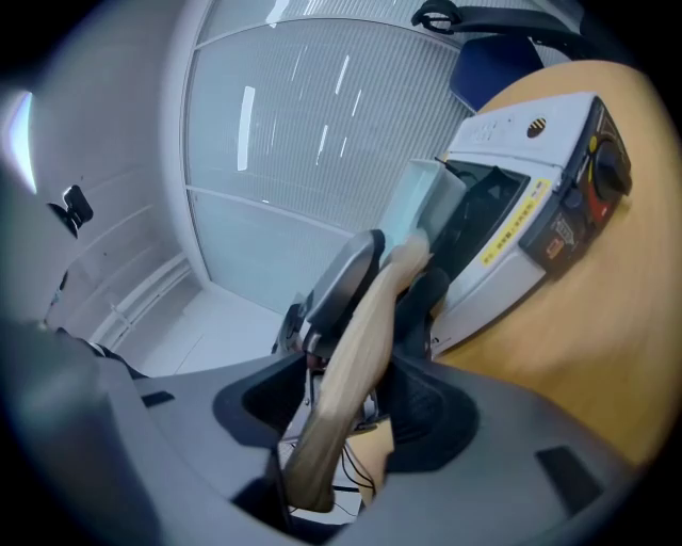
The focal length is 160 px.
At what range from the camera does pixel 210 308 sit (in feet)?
5.030

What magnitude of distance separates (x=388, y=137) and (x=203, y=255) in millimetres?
1817

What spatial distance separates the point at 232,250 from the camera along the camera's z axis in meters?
1.171

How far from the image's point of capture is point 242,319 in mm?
1494

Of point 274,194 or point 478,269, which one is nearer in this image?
point 478,269

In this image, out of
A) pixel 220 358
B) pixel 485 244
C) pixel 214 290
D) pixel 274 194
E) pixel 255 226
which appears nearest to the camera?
pixel 485 244

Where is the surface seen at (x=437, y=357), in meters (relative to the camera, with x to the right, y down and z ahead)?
(0.145, 0.130, 0.207)

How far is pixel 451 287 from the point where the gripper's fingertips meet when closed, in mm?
124

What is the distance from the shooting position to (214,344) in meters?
1.311

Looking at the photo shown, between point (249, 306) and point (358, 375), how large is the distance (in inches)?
72.10

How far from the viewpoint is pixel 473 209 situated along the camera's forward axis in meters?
0.130

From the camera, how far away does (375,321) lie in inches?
2.81

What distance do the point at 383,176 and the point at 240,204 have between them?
0.891m

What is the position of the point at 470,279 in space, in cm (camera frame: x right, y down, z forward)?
(11.1, 0.7, 11.7)

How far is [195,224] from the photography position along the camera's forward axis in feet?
3.655

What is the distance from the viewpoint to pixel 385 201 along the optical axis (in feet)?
2.425

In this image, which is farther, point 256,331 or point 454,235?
point 256,331

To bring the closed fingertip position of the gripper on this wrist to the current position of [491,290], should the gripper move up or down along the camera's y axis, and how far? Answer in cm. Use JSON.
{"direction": "up", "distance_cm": 3.7}

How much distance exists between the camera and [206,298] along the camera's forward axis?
63.13 inches

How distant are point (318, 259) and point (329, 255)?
91 mm

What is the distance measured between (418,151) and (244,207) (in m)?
1.038

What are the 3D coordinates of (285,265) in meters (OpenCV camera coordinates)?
(-0.409, -0.051, 1.128)

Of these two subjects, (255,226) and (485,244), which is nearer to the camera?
(485,244)

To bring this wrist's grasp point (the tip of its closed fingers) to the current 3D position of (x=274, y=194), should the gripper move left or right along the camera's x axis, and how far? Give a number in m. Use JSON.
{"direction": "left", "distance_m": 0.378}

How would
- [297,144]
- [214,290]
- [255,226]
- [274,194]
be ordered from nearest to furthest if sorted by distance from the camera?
[297,144], [274,194], [255,226], [214,290]

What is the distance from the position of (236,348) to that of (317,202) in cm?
152.9

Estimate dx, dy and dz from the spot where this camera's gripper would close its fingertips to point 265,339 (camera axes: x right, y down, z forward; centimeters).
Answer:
(-72.4, 60.0, 130.1)
